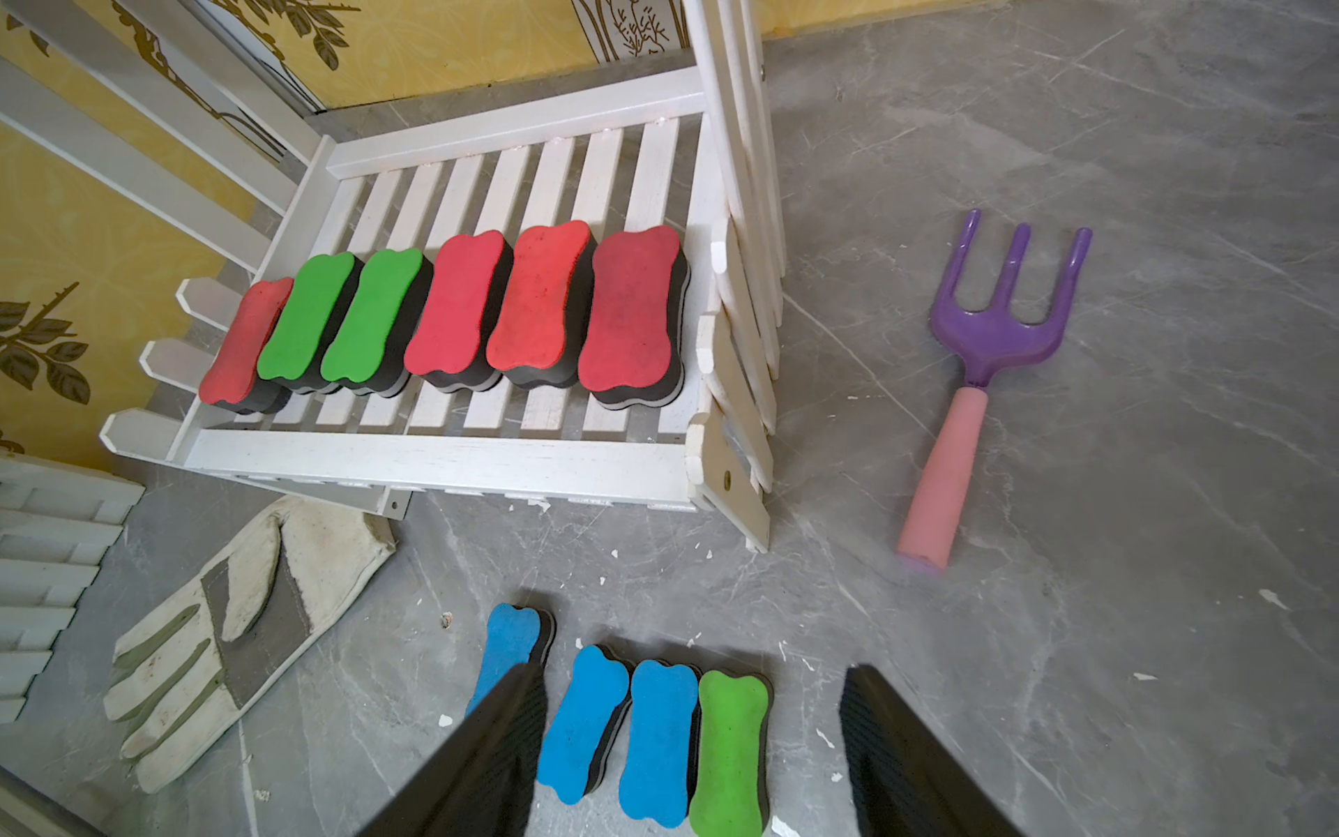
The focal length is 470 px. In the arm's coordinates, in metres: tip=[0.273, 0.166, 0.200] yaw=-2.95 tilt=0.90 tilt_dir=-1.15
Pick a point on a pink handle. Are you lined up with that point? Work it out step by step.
Pink handle: at (946, 478)
Going straight down, the gripper lands at: (779, 658)
Gap right in the picture ≈ 0.099 m
Gap up in the picture ≈ 0.086 m
Picture right, in the arm's axes = (cos(yaw), sin(yaw)) = (cos(-2.95), sin(-2.95)) = (-0.982, -0.190)
Picture up, in the arm's axes = (-sin(yaw), cos(yaw)) = (0.190, -0.982)
Move = gap right * picture right + gap up * picture up = 0.099 * (-0.982, -0.190) + 0.086 * (0.190, -0.982) = (-0.081, -0.103) m
Target = tip + move = (0.273, 0.166) + (-0.081, -0.103) = (0.192, 0.063) m
Distance to move = sqrt((-0.081)^2 + (-0.103)^2) = 0.131 m
Lined up (within 0.02 m)? 0.131 >= 0.02, so no
